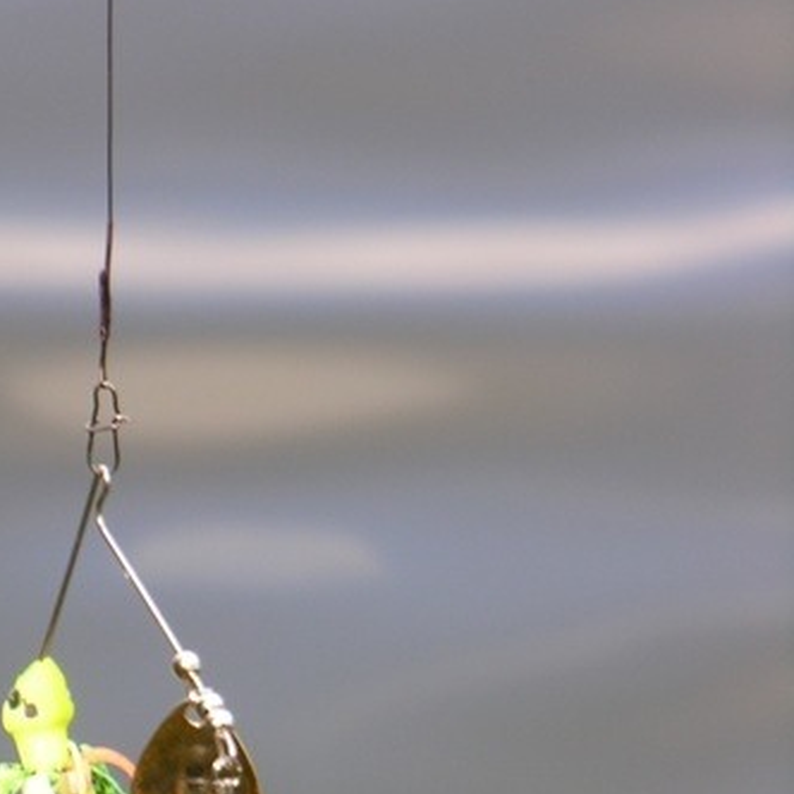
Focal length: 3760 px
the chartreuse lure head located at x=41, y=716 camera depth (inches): 21.0
